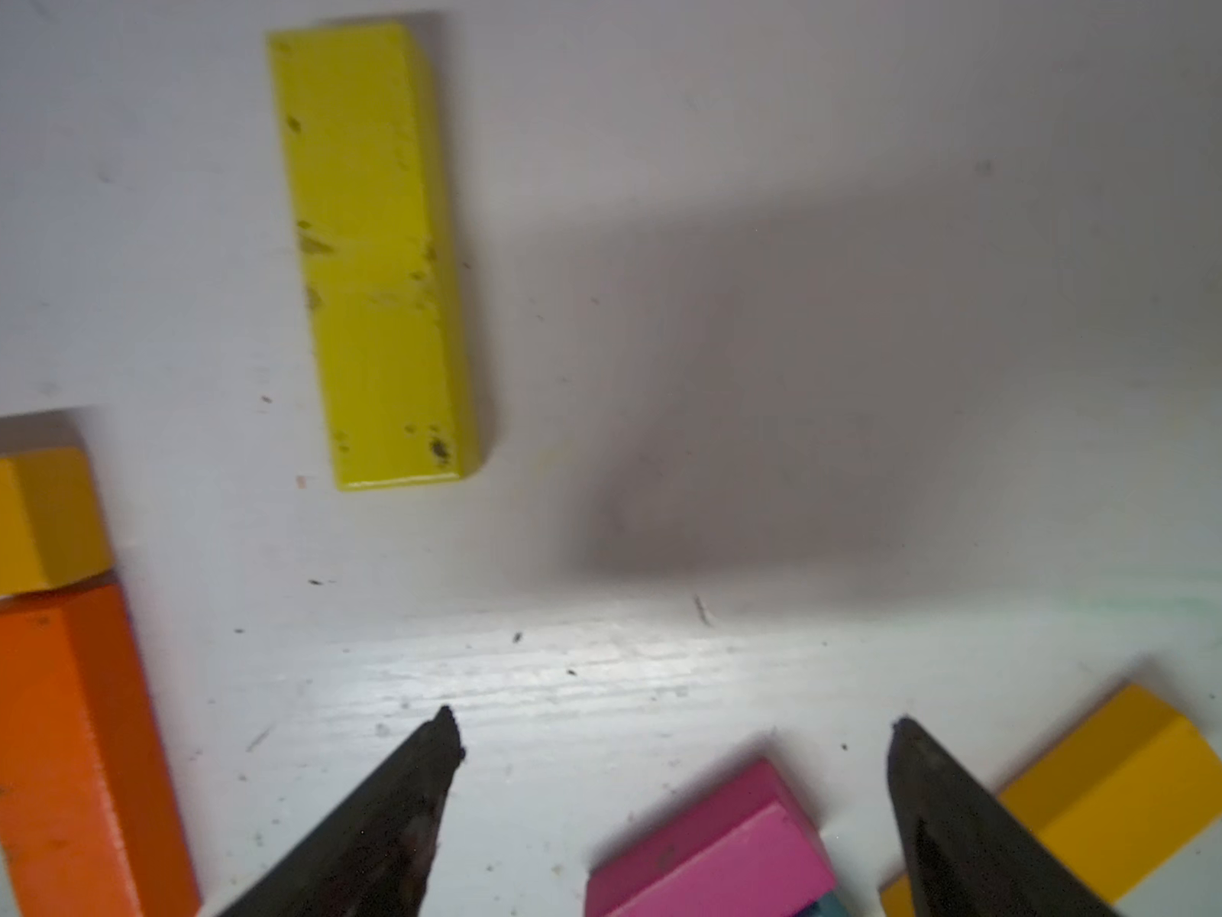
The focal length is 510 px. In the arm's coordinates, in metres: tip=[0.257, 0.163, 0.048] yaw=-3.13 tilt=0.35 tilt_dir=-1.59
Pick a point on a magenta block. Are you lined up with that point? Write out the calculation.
Magenta block: pixel (734, 857)
Going straight down, the gripper lands at: (658, 643)
Gap right in the picture ≈ 0.018 m
Gap up in the picture ≈ -0.046 m
Picture right, in the arm's axes = (cos(yaw), sin(yaw)) = (cos(-3.13), sin(-3.13)) = (-1.000, -0.012)
Picture up, in the arm's axes = (-sin(yaw), cos(yaw)) = (0.012, -1.000)
Move = gap right × picture right + gap up × picture up = 0.018 × (-1.000, -0.012) + (-0.046) × (0.012, -1.000) = (-0.019, 0.046) m
New position = tip + move = (0.257, 0.163) + (-0.019, 0.046) = (0.238, 0.209) m
Distance to move = √((-0.019)² + 0.046²) = 0.050 m
Lined up (within 0.02 m)? 0.050 ≥ 0.02, so no
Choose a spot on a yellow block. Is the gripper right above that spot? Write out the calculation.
Yellow block: pixel (1131, 785)
Going straight down, the gripper lands at: (658, 643)
Gap right in the picture ≈ 0.117 m
Gap up in the picture ≈ -0.028 m
Picture right, in the arm's axes = (cos(yaw), sin(yaw)) = (cos(-3.13), sin(-3.13)) = (-1.000, -0.012)
Picture up, in the arm's axes = (-sin(yaw), cos(yaw)) = (0.012, -1.000)
Move = gap right × picture right + gap up × picture up = 0.117 × (-1.000, -0.012) + (-0.028) × (0.012, -1.000) = (-0.117, 0.027) m
New position = tip + move = (0.257, 0.163) + (-0.117, 0.027) = (0.140, 0.190) m
Distance to move = √((-0.117)² + 0.027²) = 0.120 m
Lined up (within 0.02 m)? 0.120 ≥ 0.02, so no
